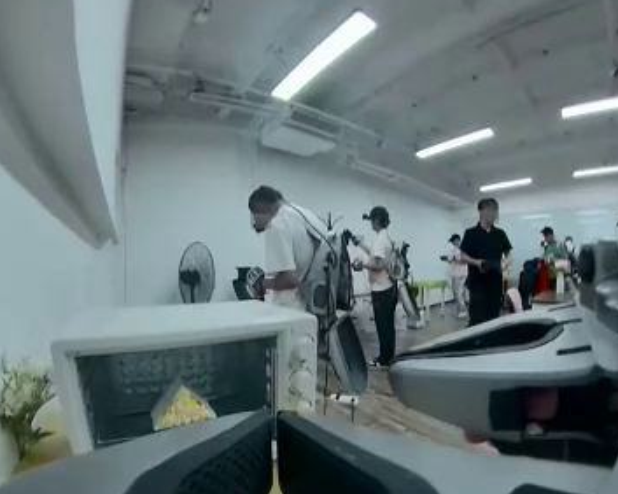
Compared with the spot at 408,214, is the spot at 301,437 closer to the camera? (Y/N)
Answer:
Y
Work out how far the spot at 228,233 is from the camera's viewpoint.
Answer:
3.30m
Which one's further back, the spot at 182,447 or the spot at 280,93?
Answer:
The spot at 280,93
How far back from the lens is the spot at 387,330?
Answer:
2.71m
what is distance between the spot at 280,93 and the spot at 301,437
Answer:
3.01m
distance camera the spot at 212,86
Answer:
2.64m
